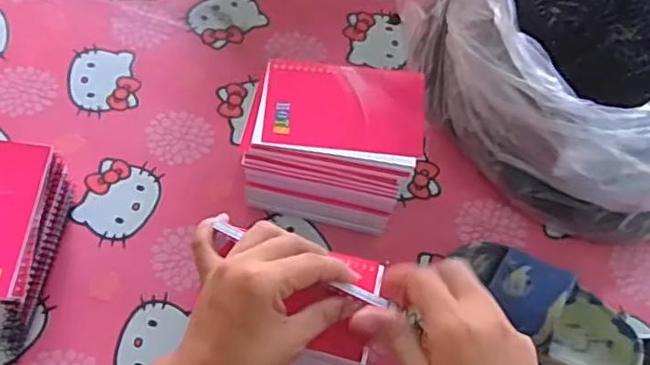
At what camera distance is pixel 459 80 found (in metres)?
0.577

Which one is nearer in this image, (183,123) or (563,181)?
(563,181)

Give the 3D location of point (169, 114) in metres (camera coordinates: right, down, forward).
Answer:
(-0.161, -0.070, 0.625)

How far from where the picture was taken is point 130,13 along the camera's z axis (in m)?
0.679

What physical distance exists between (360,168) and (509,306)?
0.170 meters

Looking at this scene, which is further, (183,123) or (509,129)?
(183,123)

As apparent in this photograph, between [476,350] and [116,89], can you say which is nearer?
[476,350]

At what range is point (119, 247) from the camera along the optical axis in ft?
1.800

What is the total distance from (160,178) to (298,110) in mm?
171

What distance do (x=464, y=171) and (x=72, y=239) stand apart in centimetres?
38.4

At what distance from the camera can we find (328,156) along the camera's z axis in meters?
0.499

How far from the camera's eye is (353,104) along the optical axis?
0.511 m

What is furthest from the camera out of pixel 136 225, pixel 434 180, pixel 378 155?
pixel 434 180

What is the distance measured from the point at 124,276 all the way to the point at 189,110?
18.9 centimetres

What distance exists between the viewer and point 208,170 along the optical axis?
1.960ft

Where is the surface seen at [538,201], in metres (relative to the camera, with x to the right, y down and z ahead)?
(0.194, 0.018, 0.583)

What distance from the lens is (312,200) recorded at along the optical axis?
21.81 inches

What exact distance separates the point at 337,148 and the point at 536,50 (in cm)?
17.8

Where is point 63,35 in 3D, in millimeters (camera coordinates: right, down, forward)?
(-285, -159, 654)

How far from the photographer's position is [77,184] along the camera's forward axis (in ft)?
1.863

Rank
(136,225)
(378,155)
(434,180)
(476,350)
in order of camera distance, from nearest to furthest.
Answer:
(476,350) < (378,155) < (136,225) < (434,180)

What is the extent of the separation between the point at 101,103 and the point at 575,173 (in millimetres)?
454

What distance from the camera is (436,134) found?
2.110 ft
